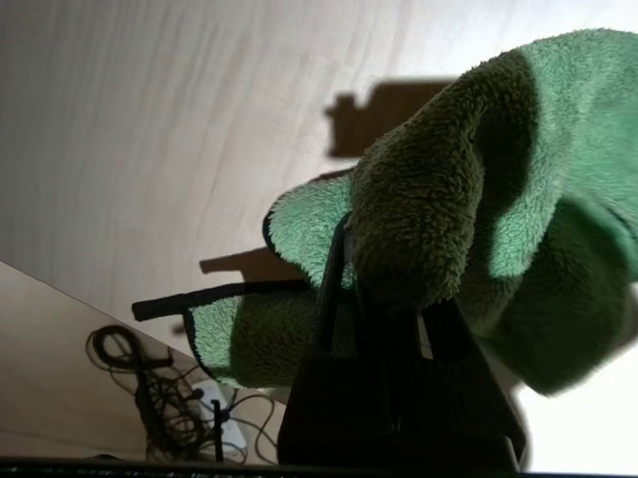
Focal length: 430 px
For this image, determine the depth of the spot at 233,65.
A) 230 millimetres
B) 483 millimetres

A

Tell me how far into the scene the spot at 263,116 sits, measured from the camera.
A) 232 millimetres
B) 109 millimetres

A

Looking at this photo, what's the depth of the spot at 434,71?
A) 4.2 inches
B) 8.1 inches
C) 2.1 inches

B

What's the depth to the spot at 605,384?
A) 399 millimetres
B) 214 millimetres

B

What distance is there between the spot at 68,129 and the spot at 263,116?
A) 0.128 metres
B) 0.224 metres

A

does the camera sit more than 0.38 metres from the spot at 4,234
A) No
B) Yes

A

